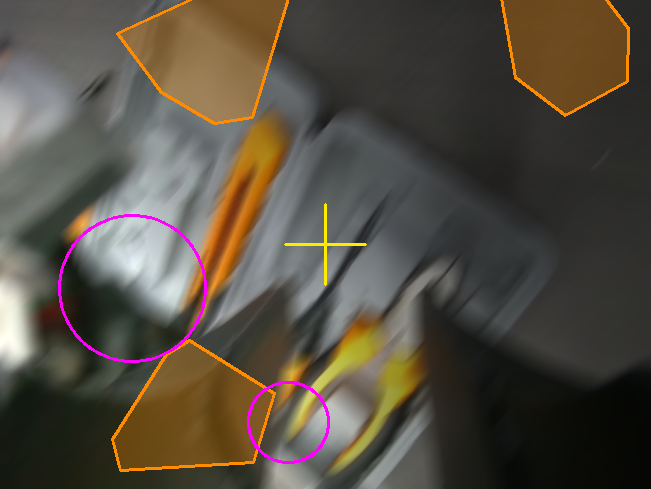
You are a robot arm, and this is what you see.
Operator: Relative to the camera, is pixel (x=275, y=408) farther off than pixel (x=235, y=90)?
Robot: no
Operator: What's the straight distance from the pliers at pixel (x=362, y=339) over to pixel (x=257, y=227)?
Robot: Estimated: 3 inches.
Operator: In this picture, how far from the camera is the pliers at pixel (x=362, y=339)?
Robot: About 9 inches from the camera.
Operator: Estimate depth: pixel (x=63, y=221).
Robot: Maybe 5 inches.
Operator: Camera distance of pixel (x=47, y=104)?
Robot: Roughly 4 inches from the viewpoint.
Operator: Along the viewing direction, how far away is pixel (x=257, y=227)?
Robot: Looks like 9 inches.
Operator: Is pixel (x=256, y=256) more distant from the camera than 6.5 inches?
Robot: yes
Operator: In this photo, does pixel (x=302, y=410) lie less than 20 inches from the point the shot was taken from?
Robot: yes
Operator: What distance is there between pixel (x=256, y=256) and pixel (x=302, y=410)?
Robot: Roughly 4 inches in a straight line.
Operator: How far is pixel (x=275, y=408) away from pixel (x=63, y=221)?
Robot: It comes to 3 inches.
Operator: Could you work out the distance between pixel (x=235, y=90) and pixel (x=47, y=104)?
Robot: 6 inches
